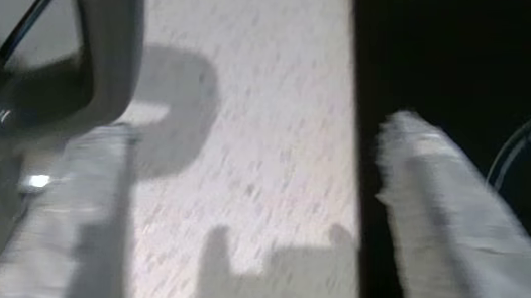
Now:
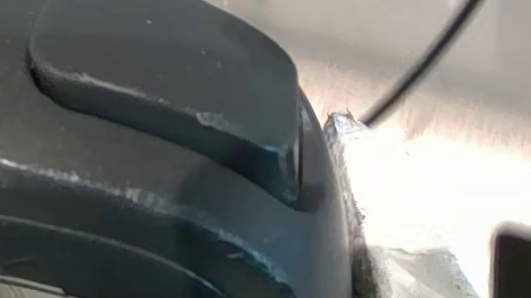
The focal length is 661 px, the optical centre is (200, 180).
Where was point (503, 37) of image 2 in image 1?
out of view
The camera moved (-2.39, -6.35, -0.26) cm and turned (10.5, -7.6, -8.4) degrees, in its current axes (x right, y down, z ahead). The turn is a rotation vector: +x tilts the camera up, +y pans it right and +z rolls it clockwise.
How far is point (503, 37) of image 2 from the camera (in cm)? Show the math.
Match in image 1: out of view, so can't triangulate
Depth by eye ≈ 39.7 cm
